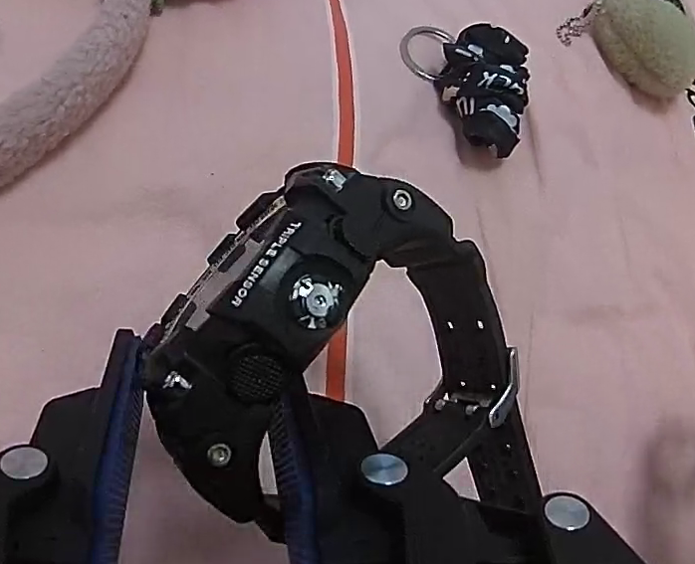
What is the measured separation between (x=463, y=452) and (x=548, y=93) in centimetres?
19.5

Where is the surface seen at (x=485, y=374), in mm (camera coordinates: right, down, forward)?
(30, 20, 128)

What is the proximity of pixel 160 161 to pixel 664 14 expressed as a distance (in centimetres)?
24.9

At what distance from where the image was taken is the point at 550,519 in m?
0.077

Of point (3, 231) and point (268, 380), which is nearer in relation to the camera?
point (268, 380)

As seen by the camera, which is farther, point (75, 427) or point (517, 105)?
point (517, 105)

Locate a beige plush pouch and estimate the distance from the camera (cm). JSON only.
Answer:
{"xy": [648, 29], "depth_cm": 25.6}

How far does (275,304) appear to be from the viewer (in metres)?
0.096

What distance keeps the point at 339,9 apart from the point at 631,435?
0.210 m

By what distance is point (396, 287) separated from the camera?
0.200 meters

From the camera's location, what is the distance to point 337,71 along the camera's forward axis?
22.8 cm

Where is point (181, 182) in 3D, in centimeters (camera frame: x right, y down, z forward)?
(-5.3, -3.2, 19.0)

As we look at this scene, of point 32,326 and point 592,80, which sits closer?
point 32,326

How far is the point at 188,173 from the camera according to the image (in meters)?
0.192

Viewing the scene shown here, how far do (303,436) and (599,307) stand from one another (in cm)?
17.0

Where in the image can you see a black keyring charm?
(484, 78)

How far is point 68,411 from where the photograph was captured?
0.294 feet

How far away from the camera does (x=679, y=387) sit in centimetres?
22.7

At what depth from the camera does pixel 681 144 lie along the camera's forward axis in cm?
28.1

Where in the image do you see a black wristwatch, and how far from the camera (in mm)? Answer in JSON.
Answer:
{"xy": [295, 307], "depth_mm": 97}
